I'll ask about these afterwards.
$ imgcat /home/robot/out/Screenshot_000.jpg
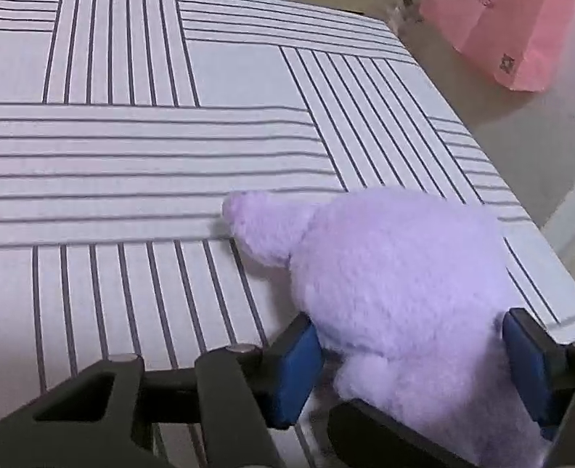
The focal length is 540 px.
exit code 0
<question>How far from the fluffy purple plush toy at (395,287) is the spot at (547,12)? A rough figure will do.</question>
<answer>28 inches</answer>
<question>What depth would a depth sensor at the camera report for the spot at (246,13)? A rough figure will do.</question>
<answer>12 inches</answer>
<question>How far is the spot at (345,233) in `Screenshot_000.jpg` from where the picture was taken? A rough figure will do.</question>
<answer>6 inches</answer>
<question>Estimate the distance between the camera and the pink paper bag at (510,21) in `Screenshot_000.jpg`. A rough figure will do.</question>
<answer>29 inches</answer>
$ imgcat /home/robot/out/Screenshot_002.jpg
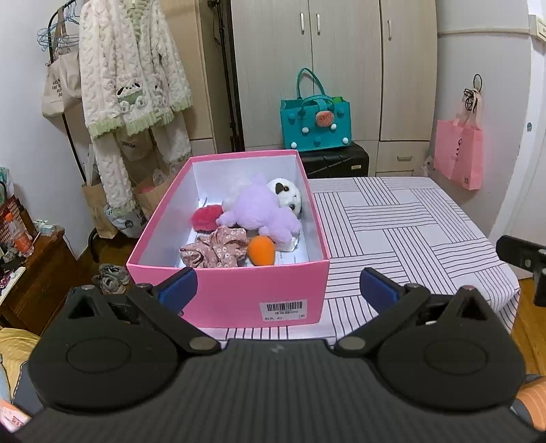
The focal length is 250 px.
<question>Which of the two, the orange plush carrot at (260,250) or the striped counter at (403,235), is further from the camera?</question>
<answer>the striped counter</answer>
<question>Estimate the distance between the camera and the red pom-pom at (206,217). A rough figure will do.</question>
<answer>17 inches</answer>
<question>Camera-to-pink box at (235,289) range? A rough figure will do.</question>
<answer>9 inches</answer>
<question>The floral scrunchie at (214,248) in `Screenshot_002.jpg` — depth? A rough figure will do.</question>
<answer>13 inches</answer>
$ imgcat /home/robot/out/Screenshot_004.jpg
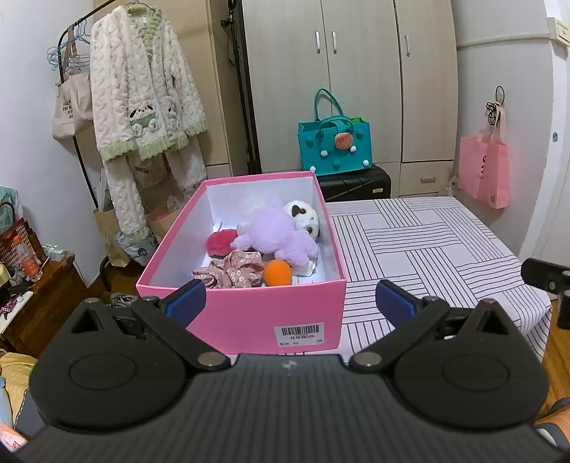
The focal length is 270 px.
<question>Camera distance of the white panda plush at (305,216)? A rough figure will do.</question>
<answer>16 inches</answer>
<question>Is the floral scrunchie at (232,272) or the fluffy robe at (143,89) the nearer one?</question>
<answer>the floral scrunchie</answer>
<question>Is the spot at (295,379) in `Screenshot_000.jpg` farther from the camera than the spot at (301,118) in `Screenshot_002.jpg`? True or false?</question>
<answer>false</answer>
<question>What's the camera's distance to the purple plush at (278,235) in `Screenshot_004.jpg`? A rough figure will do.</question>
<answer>14 inches</answer>
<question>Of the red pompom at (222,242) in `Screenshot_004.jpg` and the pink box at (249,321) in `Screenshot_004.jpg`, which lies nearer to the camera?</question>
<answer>the pink box</answer>
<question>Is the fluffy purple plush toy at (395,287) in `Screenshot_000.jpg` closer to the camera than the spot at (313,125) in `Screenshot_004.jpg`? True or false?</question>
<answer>true</answer>
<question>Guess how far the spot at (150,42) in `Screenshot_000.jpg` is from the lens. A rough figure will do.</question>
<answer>10 inches</answer>
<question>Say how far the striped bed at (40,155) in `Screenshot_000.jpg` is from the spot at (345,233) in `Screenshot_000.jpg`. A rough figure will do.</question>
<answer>5 inches</answer>
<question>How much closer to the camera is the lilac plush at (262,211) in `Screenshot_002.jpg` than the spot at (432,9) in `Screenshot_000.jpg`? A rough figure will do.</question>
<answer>22 inches</answer>
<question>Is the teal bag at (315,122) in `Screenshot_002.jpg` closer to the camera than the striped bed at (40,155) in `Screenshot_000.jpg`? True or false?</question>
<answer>false</answer>
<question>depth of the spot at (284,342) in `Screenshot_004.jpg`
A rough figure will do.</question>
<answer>10 inches</answer>
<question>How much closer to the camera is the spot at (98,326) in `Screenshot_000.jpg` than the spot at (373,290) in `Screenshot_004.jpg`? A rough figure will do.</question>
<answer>8 inches</answer>
